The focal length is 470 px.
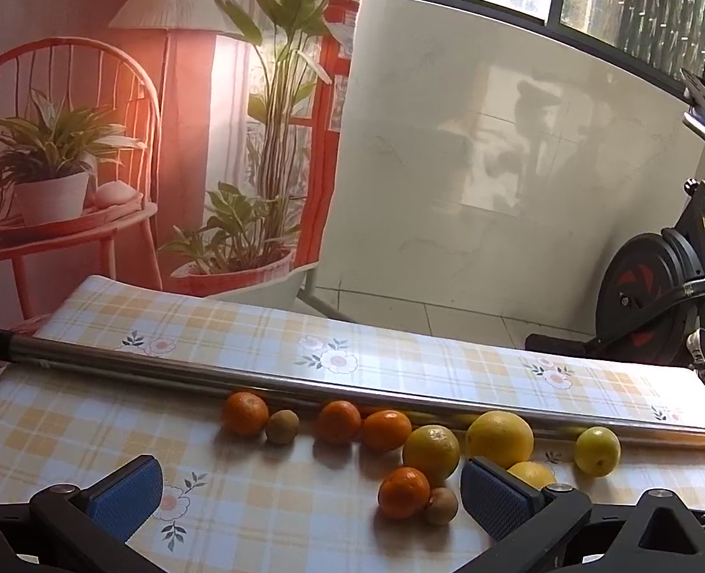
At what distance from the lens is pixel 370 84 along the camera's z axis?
1.28 metres

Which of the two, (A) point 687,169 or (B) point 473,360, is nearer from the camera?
(B) point 473,360

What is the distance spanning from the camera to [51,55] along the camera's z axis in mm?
585

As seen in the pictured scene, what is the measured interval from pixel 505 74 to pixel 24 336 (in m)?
1.38

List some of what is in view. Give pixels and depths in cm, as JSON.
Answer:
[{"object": "bench", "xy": [256, 553], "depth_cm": 27.3}]

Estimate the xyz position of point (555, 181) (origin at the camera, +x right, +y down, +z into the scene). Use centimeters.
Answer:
(67.8, -36.3, 143.6)

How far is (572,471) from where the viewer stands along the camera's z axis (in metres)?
0.39

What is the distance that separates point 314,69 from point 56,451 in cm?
96.8

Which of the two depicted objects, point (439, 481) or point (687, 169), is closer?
point (439, 481)

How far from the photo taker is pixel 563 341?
151.5 centimetres

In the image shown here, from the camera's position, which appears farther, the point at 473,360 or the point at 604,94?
the point at 604,94

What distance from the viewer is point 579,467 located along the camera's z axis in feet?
1.26

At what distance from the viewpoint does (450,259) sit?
5.127 feet

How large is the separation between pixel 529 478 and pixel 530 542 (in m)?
0.28

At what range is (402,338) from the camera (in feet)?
1.80

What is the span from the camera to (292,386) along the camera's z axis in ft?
1.29

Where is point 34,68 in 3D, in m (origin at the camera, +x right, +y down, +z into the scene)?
(-0.498, -0.379, 0.572)

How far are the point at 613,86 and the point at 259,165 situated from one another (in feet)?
3.79
